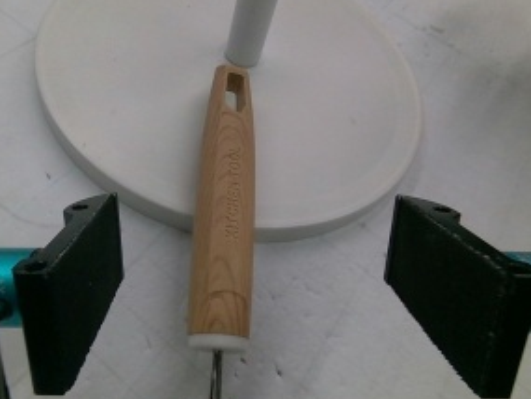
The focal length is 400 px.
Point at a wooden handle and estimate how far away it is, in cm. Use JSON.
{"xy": [220, 289], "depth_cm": 13.2}
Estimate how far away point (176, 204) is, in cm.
16.5
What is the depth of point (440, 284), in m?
0.083
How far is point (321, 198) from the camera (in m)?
0.180
